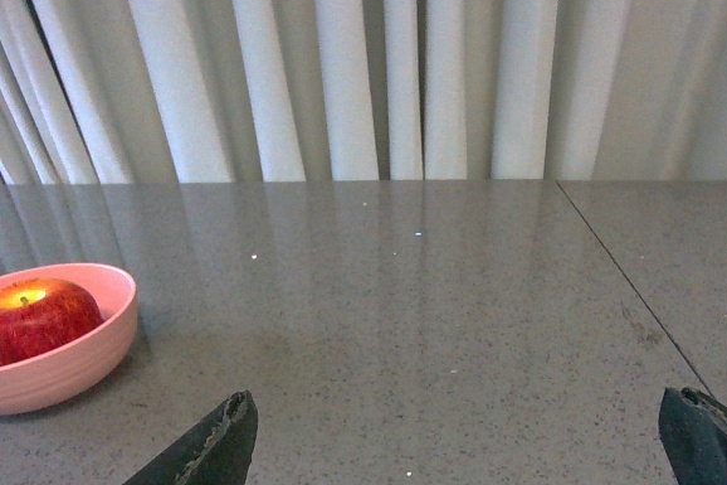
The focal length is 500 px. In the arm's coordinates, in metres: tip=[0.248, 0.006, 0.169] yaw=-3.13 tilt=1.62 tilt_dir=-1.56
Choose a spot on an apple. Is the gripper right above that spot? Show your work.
Apple: at (44, 316)
Spot straight below the gripper: below the image
Offset right in the image ≈ -0.228 m
Offset up in the image ≈ 0.180 m
Image right, in the arm's axes = (cos(yaw), sin(yaw)) = (cos(-3.13), sin(-3.13)) = (-1.000, -0.012)
Image up, in the arm's axes = (-sin(yaw), cos(yaw)) = (0.012, -1.000)
Move = offset right × image right + offset up × image up = -0.228 × (-1.000, -0.012) + 0.180 × (0.012, -1.000) = (0.230, -0.177) m
New position = tip + move = (0.248, 0.006) + (0.230, -0.177) = (0.478, -0.171) m
Distance to move = √(0.230² + (-0.177)²) = 0.290 m
Lined up (within 0.02 m)? 0.290 ≥ 0.02, so no
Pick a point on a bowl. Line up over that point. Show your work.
Bowl: at (71, 353)
Spot straight below the gripper: below the image
Offset right in the image ≈ -0.198 m
Offset up in the image ≈ 0.152 m
Image right, in the arm's axes = (cos(yaw), sin(yaw)) = (cos(-3.13), sin(-3.13)) = (-1.000, -0.012)
Image up, in the arm's axes = (-sin(yaw), cos(yaw)) = (0.012, -1.000)
Move = offset right × image right + offset up × image up = -0.198 × (-1.000, -0.012) + 0.152 × (0.012, -1.000) = (0.200, -0.150) m
New position = tip + move = (0.248, 0.006) + (0.200, -0.150) = (0.448, -0.144) m
Distance to move = √(0.200² + (-0.150)²) = 0.250 m
Lined up before moving (within 0.02 m)? 0.250 ≥ 0.02, so no
